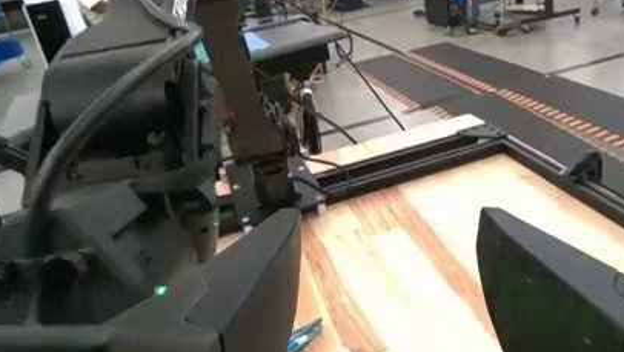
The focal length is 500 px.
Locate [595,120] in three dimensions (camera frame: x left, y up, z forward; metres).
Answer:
(-1.593, 0.308, 2.675)

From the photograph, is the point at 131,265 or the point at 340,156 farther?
the point at 340,156

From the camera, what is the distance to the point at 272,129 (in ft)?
2.110

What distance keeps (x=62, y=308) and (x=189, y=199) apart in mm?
76

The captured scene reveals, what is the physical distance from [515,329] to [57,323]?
159 mm

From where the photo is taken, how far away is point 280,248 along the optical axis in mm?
85

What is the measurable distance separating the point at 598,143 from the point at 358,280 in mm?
2352

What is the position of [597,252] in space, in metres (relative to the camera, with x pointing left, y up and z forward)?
(-0.321, -0.087, 0.544)

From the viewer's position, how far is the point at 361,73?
4192 millimetres

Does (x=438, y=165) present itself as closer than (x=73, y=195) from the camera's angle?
No

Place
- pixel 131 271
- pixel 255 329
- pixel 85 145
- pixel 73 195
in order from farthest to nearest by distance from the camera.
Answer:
1. pixel 85 145
2. pixel 73 195
3. pixel 131 271
4. pixel 255 329

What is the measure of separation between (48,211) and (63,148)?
32 mm

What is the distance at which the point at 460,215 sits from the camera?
66.0 cm

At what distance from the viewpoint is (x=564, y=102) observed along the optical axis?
294.8 centimetres

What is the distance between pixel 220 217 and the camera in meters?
0.743

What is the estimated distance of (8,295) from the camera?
181mm

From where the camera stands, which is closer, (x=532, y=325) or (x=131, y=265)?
(x=532, y=325)

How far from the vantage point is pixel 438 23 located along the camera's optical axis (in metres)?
5.200

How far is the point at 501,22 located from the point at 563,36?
678 millimetres

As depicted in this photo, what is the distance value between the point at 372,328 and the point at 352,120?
284.5cm

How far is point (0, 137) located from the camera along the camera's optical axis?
0.633m

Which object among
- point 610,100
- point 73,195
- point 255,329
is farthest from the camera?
point 610,100

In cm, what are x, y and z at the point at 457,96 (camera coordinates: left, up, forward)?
(-100.7, 55.2, 335.9)
